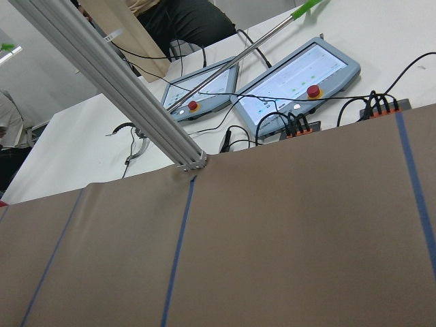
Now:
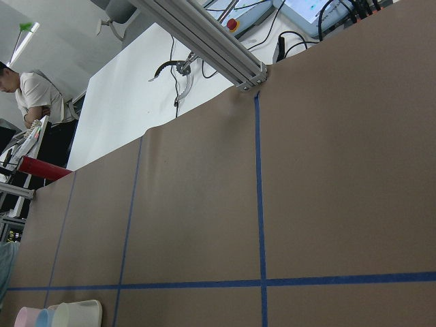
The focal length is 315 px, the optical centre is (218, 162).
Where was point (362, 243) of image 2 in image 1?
out of view
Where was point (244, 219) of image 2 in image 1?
[152, 297]
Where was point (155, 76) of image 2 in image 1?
[113, 133]
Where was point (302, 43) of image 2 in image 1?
[246, 141]
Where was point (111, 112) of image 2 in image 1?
[64, 153]
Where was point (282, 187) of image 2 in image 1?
[193, 273]
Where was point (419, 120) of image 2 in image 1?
[312, 238]
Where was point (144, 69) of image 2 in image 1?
[108, 121]
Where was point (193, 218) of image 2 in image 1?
[107, 285]
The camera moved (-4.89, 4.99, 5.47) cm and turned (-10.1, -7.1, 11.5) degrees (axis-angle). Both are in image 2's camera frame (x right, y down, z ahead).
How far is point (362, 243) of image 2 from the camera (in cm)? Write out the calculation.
Match in image 1: out of view, so can't triangulate
Estimated depth ≈ 40.2 cm
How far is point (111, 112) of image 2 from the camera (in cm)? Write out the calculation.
Match in image 1: (64, 153)
Lens distortion: small
Without the rotation = (64, 153) rotated by (10.1, 7.1, -11.5) degrees = (104, 125)
Disparity in y = 125 - 112 = 13 px
Pixels from centre = 125 - 162 = -37 px
Depth = (focal length · move down - pixels from centre · move ahead) / disparity = (315 · 4.99 - (-37) · 5.47) / 13 = (1571.85 - (-202.39)) / 13 = 1774.24 / 13 = 136.5 cm
